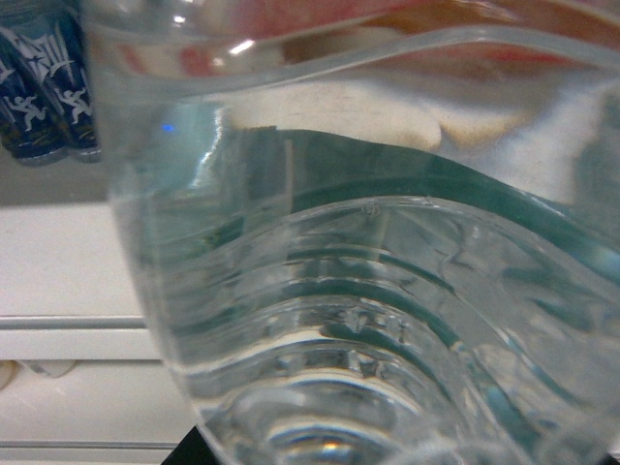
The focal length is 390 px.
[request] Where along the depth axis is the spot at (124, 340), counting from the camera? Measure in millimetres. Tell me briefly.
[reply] Maybe 293 millimeters.
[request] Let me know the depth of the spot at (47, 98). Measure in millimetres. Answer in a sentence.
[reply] The depth is 393 millimeters.
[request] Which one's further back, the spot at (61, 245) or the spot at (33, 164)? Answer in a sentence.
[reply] The spot at (33, 164), it's more distant.
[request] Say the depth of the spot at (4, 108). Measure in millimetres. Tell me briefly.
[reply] Around 389 millimeters.
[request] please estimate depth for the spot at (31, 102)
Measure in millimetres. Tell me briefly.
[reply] Looks like 392 millimeters.
